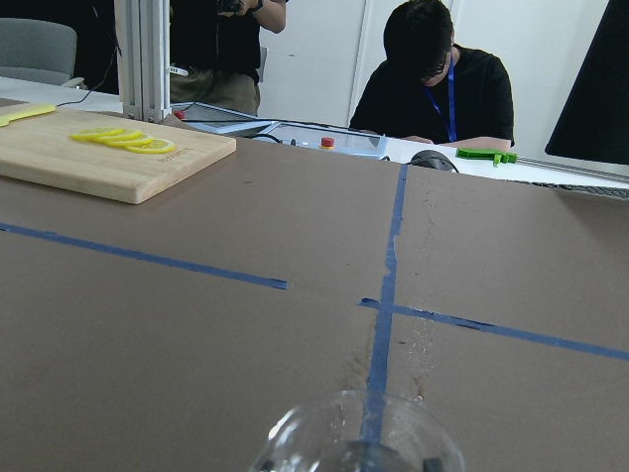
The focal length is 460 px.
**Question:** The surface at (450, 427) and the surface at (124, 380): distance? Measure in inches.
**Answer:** 6.5 inches

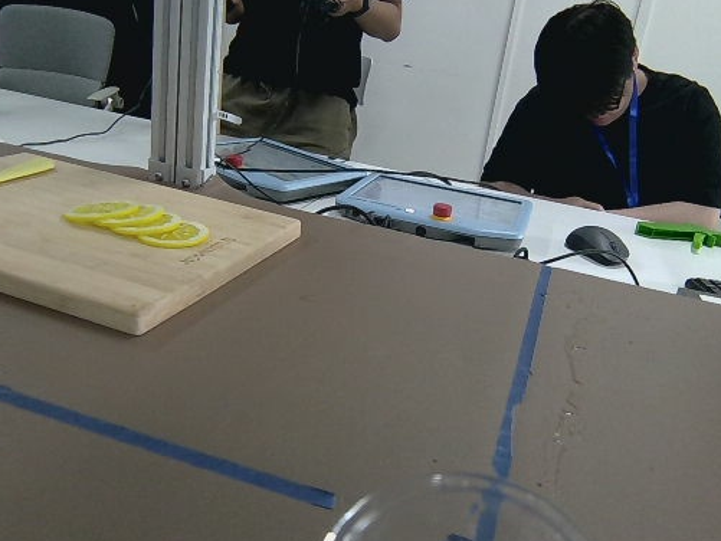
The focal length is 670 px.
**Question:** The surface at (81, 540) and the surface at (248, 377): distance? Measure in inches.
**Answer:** 5.6 inches

